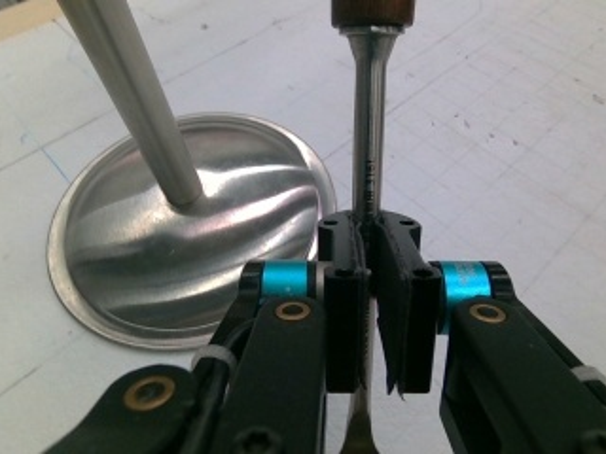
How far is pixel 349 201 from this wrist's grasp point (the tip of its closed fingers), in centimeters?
11.3

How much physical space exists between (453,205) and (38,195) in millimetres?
231

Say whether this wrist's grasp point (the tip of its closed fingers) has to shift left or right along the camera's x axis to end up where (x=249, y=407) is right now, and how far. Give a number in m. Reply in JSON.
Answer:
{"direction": "left", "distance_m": 0.023}

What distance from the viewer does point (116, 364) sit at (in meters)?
0.18

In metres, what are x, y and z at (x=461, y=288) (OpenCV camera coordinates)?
(0.030, 0.012, 0.076)

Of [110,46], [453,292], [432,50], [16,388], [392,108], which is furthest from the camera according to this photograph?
[432,50]

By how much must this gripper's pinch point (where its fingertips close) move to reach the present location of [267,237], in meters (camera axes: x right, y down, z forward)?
(-0.033, -0.002, 0.095)

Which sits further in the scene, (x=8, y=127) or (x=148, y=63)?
(x=8, y=127)

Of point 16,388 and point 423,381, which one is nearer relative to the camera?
point 423,381

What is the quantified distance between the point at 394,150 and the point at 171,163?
0.13 metres

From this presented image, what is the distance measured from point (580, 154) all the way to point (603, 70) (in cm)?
8.6

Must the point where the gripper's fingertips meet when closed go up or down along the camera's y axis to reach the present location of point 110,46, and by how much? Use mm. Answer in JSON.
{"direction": "up", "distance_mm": 65}

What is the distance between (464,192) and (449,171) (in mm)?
16

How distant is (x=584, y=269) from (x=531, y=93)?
12.9 cm

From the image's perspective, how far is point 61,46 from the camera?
31.6cm

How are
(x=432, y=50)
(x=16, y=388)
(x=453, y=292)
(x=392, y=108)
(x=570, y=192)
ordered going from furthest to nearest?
(x=432, y=50) > (x=392, y=108) > (x=570, y=192) > (x=16, y=388) > (x=453, y=292)

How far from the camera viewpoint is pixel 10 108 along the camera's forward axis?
280 mm

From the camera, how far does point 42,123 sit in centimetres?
27.0

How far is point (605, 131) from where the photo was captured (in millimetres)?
239

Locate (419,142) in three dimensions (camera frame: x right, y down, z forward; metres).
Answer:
(0.070, -0.050, 0.242)

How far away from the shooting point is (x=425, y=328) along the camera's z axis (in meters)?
0.07

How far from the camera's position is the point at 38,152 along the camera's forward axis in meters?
0.26

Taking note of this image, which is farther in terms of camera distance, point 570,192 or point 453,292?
point 570,192

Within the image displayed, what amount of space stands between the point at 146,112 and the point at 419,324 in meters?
0.13

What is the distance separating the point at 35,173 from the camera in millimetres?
248

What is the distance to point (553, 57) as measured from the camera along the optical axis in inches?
10.96

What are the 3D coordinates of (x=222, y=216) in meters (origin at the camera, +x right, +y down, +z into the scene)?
(-0.041, -0.005, 0.213)
